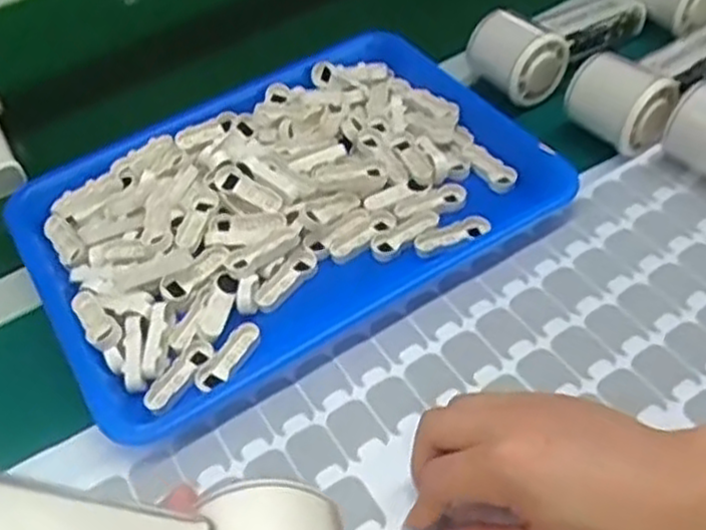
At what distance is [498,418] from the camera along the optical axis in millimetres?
339

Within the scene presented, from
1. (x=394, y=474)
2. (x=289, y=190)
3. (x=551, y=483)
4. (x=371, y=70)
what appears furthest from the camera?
(x=371, y=70)

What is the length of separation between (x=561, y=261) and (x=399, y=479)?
0.582ft

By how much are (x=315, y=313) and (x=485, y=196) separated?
14.7 cm

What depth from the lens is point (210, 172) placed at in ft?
1.749

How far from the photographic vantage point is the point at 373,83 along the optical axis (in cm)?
60.6

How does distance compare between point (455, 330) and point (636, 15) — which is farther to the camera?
point (636, 15)

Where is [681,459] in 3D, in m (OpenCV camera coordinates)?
(0.138, 0.081, 0.316)

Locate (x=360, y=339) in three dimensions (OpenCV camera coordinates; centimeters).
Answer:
(0.5, 4.5, 45.2)

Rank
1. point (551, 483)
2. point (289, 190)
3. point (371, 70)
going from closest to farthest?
point (551, 483) → point (289, 190) → point (371, 70)

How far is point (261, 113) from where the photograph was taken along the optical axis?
1.832 ft

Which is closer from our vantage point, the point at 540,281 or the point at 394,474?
the point at 394,474

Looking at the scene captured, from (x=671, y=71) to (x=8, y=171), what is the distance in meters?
0.497

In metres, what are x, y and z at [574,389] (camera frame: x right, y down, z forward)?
(0.123, 0.069, 0.417)

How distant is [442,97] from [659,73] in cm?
15.5

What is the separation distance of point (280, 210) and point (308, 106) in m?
0.113

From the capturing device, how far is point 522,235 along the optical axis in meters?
0.492

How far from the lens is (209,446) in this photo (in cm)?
41.7

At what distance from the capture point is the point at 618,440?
31.9 cm

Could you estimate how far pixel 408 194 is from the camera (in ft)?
1.698

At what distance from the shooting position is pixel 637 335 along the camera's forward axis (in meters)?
0.436

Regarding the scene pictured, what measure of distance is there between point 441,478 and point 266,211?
230 mm
